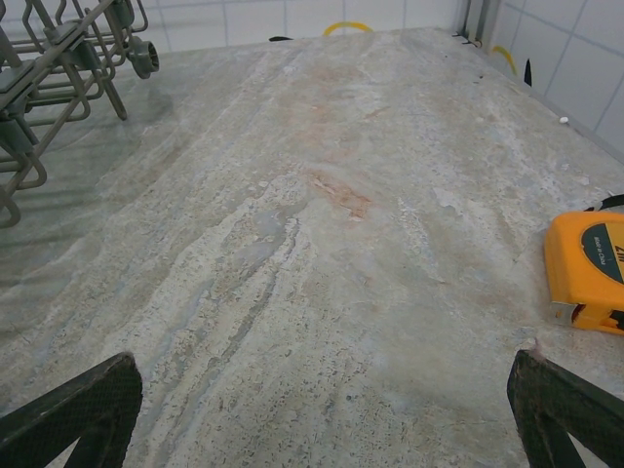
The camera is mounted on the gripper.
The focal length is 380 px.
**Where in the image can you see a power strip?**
I'd need a view that shows the power strip, and this one doesn't.

